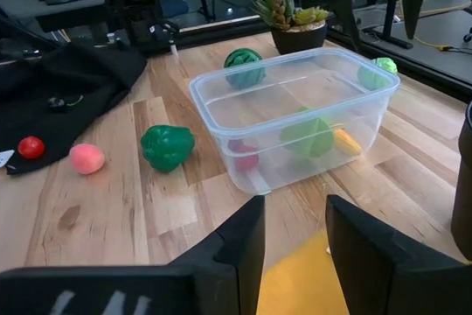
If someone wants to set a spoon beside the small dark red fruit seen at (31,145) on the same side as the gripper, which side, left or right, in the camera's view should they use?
right
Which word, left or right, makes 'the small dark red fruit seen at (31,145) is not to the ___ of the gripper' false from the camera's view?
left
